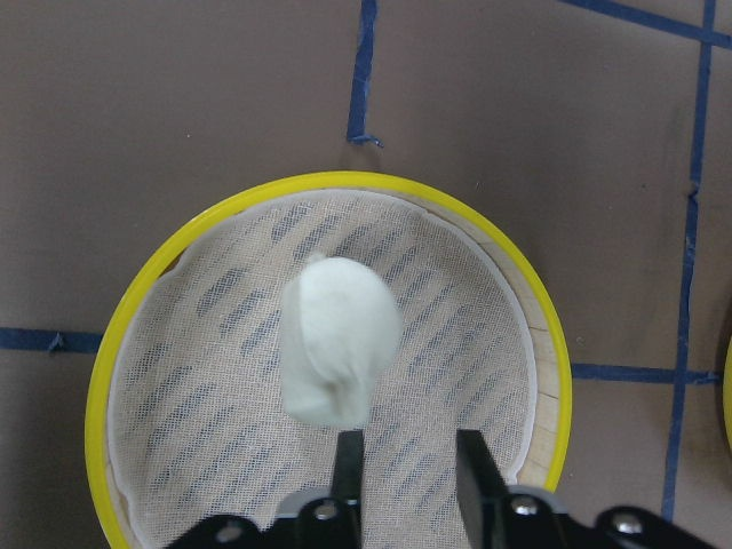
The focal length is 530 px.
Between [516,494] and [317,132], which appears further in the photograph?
[317,132]

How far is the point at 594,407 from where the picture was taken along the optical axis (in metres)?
0.344

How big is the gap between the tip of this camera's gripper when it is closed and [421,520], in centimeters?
13.7

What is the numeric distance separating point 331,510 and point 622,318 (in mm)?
297

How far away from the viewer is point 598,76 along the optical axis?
1.134 ft

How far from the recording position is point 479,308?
284 mm

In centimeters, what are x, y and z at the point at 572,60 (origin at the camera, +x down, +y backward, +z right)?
(-13.9, -34.0, 13.1)

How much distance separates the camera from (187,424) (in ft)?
0.815

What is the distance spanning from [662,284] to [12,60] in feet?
1.317

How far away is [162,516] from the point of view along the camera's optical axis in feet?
0.791

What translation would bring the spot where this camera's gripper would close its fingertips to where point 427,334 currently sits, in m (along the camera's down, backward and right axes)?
(-0.027, -0.119, 0.018)

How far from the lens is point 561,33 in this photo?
1.109ft

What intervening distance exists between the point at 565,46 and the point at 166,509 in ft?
1.143

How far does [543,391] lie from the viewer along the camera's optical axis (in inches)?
11.18

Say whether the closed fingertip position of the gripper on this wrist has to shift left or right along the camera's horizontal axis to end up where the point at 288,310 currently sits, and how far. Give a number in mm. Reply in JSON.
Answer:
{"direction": "left", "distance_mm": 52}

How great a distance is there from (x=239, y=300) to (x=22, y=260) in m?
0.108

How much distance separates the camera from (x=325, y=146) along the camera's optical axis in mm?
296

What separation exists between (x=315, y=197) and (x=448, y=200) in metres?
0.064

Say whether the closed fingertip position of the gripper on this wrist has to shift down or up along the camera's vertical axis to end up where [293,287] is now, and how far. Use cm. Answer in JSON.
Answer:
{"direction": "up", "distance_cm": 5.2}

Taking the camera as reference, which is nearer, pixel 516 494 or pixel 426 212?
pixel 516 494

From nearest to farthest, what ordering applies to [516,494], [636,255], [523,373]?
[516,494] < [523,373] < [636,255]

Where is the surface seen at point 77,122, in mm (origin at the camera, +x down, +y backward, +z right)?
(-76, -263, -145)

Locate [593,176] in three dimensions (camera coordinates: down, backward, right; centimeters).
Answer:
(-6.5, -34.4, 14.5)

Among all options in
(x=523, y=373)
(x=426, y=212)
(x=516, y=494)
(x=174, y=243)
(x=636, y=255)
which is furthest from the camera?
(x=636, y=255)

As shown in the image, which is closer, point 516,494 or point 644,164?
point 516,494

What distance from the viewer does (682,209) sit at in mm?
364

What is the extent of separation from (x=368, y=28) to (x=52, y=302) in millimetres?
224
